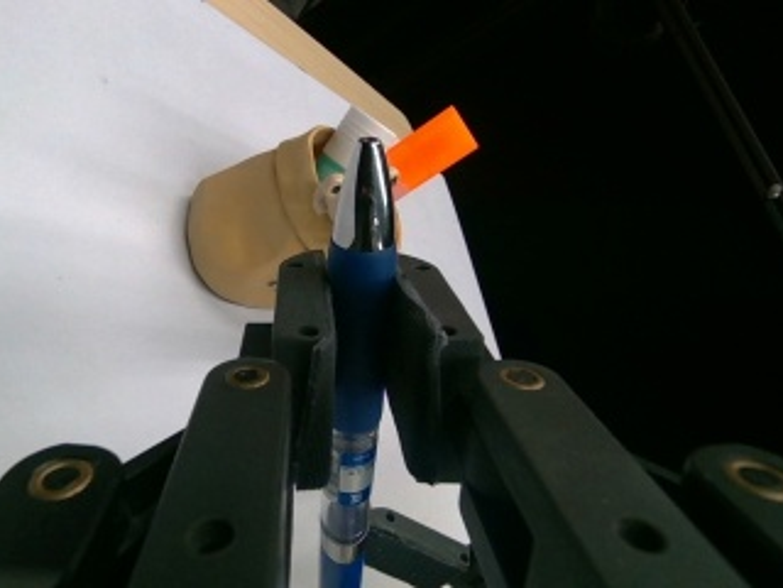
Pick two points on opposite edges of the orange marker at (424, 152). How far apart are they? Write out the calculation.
Real size ≈ 2.3 cm
Edge pixels: (412, 134), (438, 173)
Size in pixels = sqrt((438 - 412)^2 + (173 - 134)^2) = 47 px
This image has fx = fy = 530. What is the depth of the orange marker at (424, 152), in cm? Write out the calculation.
Depth = focal length * real size / size in pixels = 530 * 2.3 / 47 = 25.9 cm
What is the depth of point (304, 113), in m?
0.41
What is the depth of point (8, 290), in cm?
18.5
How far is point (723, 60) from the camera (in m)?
1.01
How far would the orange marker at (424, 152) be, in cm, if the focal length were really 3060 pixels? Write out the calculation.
Depth = focal length * real size / size in pixels = 3060 * 2.3 / 47 = 149.7 cm
